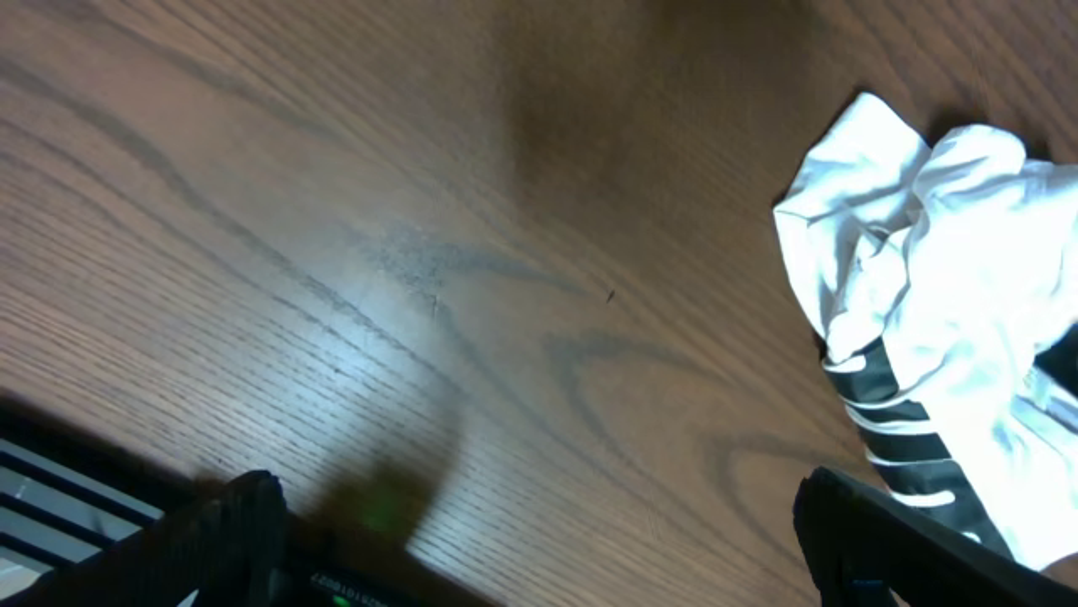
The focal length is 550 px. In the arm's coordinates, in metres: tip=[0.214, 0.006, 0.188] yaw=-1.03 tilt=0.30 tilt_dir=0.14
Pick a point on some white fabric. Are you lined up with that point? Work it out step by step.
White fabric: pixel (930, 233)
Spot straight below the gripper: (493, 300)
Offset right in the picture: about 0.234 m
Offset up in the picture: about 0.039 m
Picture right, in the arm's axes = (cos(yaw), sin(yaw)) = (cos(-1.03), sin(-1.03)) = (0.515, -0.857)
Picture up, in the arm's axes = (-sin(yaw), cos(yaw)) = (0.857, 0.515)
Move = offset right * picture right + offset up * picture up = 0.234 * (0.515, -0.857) + 0.039 * (0.857, 0.515) = (0.154, -0.180) m
New position = tip + move = (0.214, 0.006) + (0.154, -0.180) = (0.368, -0.174) m
Length of the move = sqrt(0.154^2 + (-0.180)^2) = 0.237 m
Lined up (within 0.02 m)? 0.237 >= 0.02, so no
